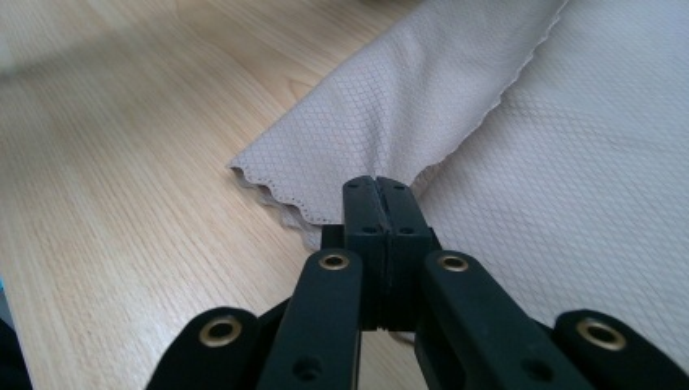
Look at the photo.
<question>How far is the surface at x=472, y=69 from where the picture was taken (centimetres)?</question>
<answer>16.8 cm.</answer>
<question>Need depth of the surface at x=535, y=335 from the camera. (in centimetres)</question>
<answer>5.4 cm.</answer>
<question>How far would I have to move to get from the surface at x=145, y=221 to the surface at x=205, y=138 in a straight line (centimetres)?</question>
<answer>4.5 cm.</answer>
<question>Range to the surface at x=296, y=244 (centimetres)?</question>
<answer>12.1 cm.</answer>
